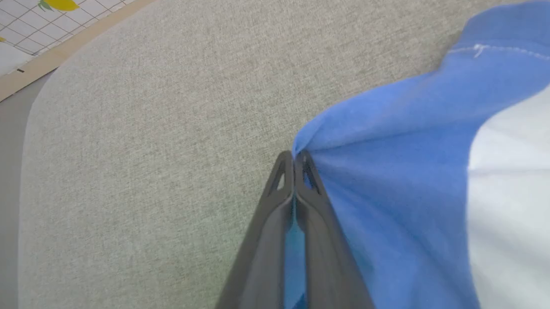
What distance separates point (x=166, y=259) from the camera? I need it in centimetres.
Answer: Approximately 13.9 cm.
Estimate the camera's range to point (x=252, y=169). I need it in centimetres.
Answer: Approximately 12.9 cm.
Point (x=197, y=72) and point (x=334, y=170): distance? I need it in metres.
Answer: Close to 0.108 m.
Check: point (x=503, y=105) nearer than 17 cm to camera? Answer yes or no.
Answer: yes
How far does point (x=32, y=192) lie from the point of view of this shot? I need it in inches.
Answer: 8.1 in.
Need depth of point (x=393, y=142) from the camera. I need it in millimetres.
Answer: I'd say 111 mm.
